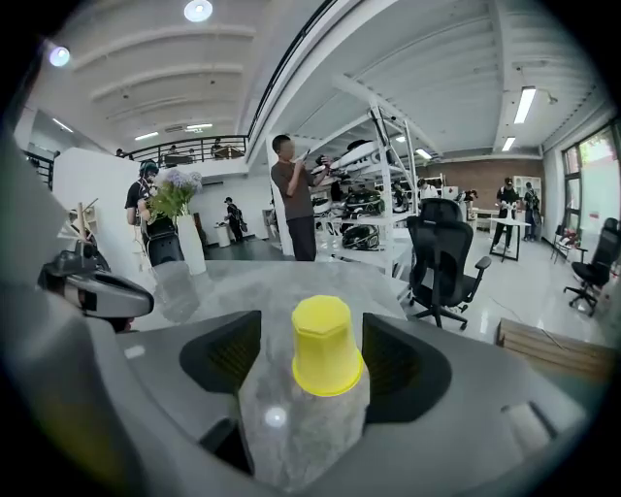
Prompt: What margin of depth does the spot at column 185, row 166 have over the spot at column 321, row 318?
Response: Compared with the spot at column 321, row 318, the spot at column 185, row 166 is farther from the lens by 314.5 cm.

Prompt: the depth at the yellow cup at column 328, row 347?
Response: The depth of the yellow cup at column 328, row 347 is 9.2 cm.

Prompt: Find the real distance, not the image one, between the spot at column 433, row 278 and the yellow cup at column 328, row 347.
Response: The distance separating the spot at column 433, row 278 and the yellow cup at column 328, row 347 is roughly 127.7 cm.

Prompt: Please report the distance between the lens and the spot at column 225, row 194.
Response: The spot at column 225, row 194 appears at a camera distance of 473.5 cm.

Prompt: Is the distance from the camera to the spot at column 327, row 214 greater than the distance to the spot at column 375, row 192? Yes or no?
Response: yes

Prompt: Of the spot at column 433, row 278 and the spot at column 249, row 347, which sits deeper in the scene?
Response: Depth comparison of the spot at column 433, row 278 and the spot at column 249, row 347: the farther is the spot at column 433, row 278.

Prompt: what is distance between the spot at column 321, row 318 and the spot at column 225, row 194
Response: The vector from the spot at column 321, row 318 to the spot at column 225, row 194 has a length of 586.4 cm.

